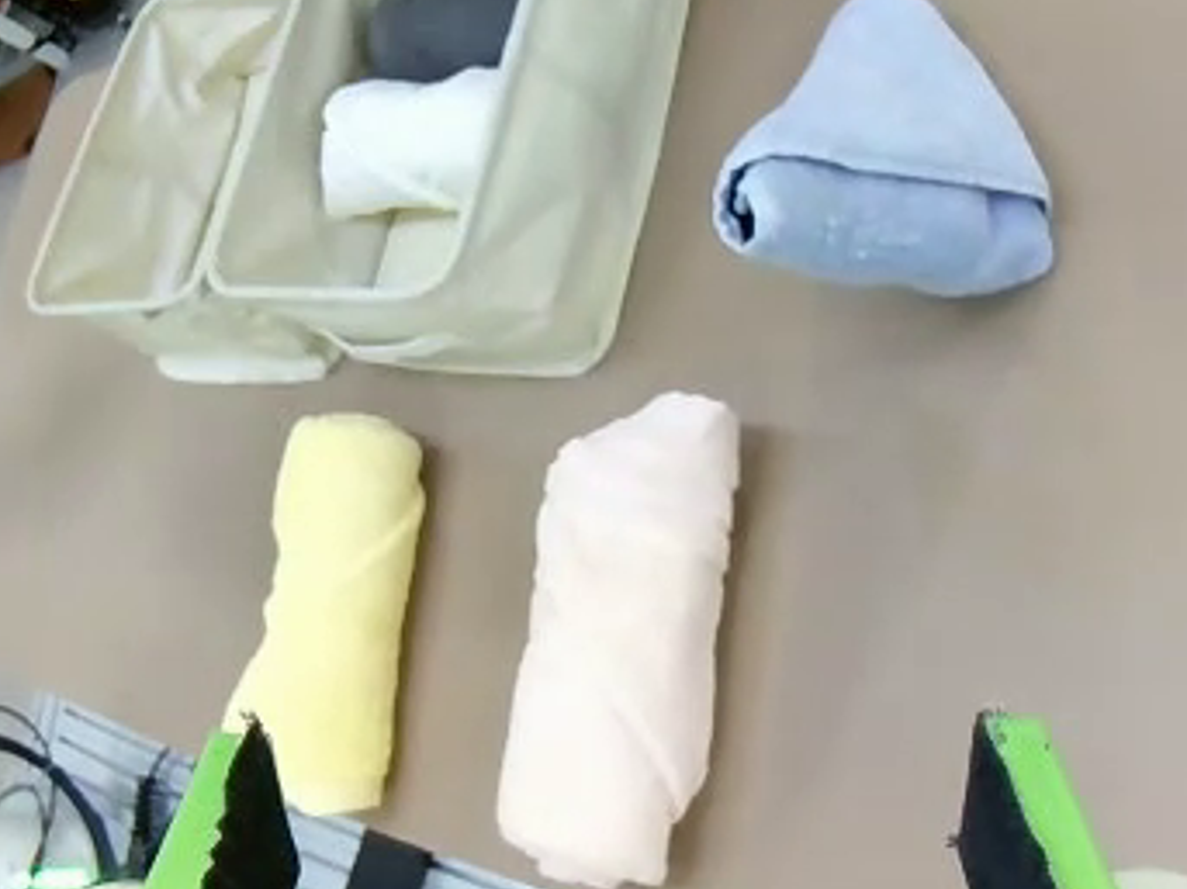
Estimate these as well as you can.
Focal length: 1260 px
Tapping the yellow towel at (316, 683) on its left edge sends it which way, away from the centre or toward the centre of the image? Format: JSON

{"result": "toward the centre"}

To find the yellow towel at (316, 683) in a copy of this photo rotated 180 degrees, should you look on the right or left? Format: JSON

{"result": "right"}

